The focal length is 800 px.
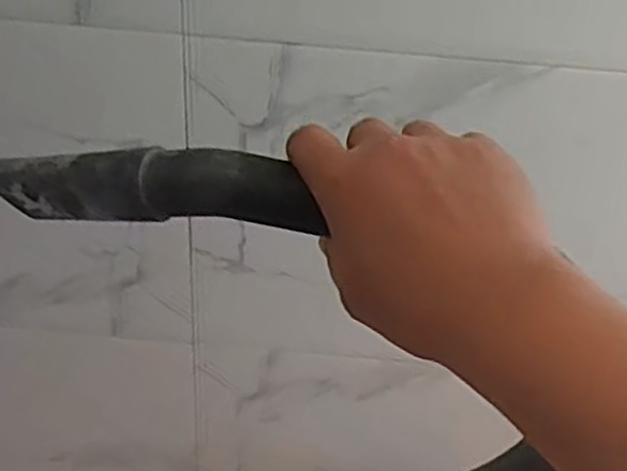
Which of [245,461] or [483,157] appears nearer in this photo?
[483,157]

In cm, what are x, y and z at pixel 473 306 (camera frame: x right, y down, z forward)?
(5.9, 2.6, 29.1)

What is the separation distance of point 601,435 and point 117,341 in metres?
0.610

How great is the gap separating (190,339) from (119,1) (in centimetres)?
31.5

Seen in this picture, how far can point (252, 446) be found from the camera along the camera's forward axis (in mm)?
848

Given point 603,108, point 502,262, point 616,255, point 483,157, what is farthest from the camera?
point 616,255

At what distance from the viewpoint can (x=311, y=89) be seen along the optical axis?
620 millimetres

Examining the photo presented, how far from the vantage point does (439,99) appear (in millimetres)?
623

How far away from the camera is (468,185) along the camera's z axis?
30.8cm

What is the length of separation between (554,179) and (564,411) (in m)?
0.423

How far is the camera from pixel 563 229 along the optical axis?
0.677 m

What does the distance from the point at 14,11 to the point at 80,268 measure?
224 millimetres

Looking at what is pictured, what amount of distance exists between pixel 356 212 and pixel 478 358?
80mm

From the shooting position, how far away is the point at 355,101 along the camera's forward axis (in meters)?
0.625

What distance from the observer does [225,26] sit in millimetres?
590

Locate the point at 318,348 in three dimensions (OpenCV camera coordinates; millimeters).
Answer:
(5, 107, 751)

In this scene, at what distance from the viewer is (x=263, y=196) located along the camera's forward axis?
1.160 feet

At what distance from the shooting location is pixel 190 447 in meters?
0.860

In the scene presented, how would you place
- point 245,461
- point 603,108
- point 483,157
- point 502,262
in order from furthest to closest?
point 245,461 → point 603,108 → point 483,157 → point 502,262

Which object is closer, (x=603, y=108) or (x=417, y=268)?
(x=417, y=268)

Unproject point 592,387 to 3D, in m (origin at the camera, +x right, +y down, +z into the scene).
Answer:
(0.089, 0.049, 0.250)

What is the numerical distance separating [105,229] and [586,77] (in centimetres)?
40.8

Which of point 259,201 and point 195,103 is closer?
point 259,201
